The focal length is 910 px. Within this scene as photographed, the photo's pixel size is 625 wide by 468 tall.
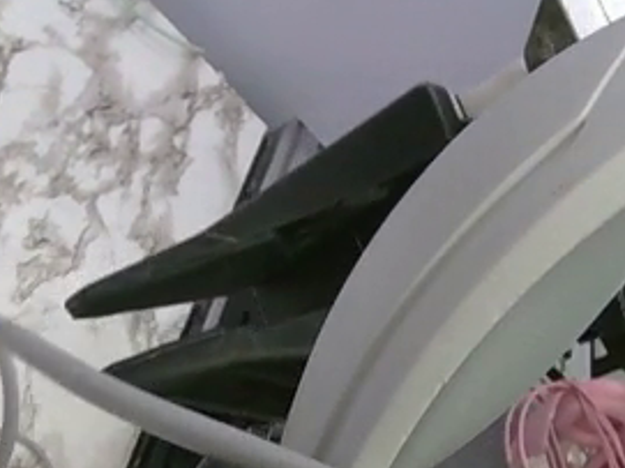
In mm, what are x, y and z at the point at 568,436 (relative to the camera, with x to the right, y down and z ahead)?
(290, 230, 998)

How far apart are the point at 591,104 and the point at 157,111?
0.672m

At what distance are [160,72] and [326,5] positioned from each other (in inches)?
6.02

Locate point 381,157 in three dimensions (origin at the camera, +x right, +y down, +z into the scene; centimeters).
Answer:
(2.0, -2.2, 26.6)

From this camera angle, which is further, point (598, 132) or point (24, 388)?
point (24, 388)

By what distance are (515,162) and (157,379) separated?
0.175 m

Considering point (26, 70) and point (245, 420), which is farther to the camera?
point (26, 70)

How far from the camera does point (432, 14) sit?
2.559 feet

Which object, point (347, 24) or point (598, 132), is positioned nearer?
point (598, 132)

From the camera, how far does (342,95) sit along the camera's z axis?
84.5 centimetres

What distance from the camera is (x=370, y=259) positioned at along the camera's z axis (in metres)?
0.108

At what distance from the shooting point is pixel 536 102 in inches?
3.96

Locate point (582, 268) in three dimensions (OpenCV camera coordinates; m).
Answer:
(0.031, 0.004, 0.105)

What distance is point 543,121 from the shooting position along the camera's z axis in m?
0.097

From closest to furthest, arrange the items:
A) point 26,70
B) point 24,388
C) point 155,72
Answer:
point 24,388, point 26,70, point 155,72

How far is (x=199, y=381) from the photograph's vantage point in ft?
0.842

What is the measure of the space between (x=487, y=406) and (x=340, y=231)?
0.180m

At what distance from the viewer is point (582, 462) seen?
39.31 inches

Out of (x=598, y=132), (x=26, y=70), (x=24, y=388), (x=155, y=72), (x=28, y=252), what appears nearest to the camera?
(x=598, y=132)

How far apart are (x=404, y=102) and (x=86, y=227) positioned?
0.410 m

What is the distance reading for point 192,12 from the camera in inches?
32.49

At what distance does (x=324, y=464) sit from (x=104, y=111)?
629 mm

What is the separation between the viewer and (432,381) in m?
0.091
